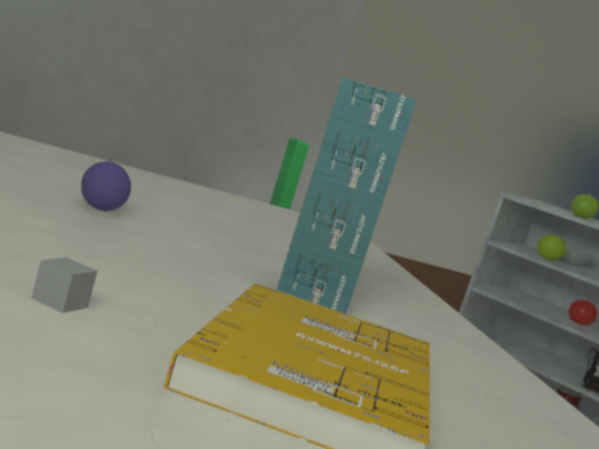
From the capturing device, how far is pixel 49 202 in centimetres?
88.4

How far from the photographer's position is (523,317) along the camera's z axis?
277.1cm

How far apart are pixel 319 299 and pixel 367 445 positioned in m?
0.330

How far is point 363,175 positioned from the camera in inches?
30.60

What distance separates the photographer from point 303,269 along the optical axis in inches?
31.19

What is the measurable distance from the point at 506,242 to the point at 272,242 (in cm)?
175.5

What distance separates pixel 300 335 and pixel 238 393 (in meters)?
0.123

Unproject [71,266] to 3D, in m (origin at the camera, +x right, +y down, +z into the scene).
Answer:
(-0.161, 0.030, 0.570)

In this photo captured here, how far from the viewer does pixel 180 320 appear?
624 millimetres

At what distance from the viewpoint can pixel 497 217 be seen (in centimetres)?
254.0

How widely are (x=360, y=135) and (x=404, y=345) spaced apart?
0.709 ft

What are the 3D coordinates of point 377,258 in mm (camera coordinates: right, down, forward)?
(111, 49, 1177)

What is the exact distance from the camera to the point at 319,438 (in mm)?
476

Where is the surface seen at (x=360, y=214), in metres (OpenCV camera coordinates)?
(0.058, -0.009, 0.783)

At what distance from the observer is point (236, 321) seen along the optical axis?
0.580 meters

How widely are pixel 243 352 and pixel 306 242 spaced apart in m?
0.281

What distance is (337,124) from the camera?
2.529ft
